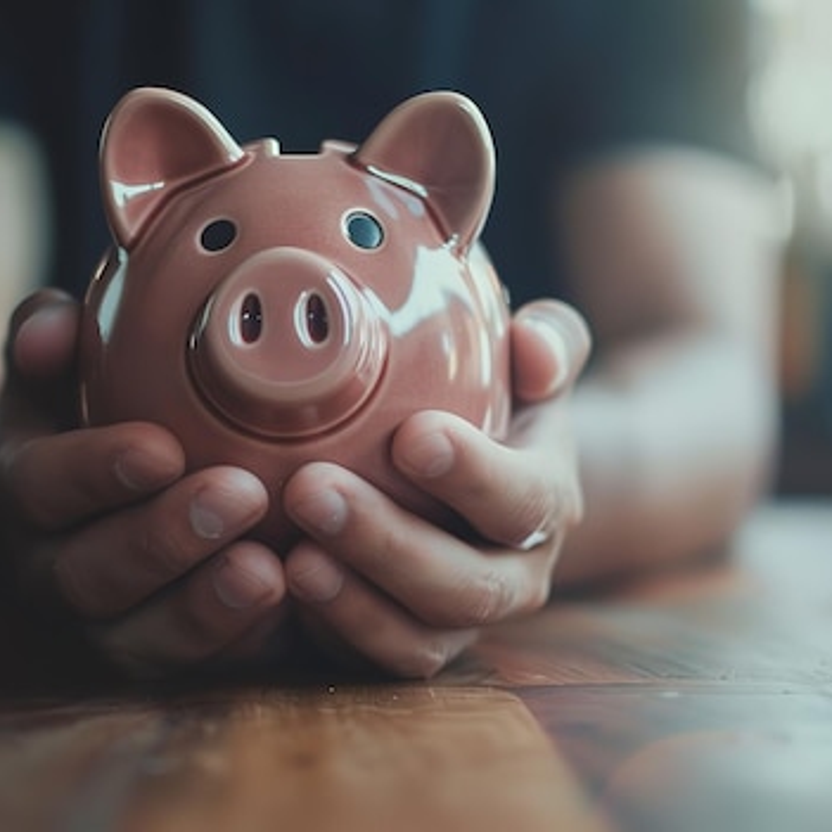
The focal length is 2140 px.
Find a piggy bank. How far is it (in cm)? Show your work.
Location: (297, 292)
Edges: (93, 278), (506, 302)
Apparent size = √((506 − 93)² + (302 − 278)²) = 414 px
Actual size ≈ 11.5 cm
Distance from the camera = focal length × actual size / apparent size = 2140 × 11.5 / 414 = 59.4 cm
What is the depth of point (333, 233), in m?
0.59
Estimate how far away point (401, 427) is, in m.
0.59
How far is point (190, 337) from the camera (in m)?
0.58
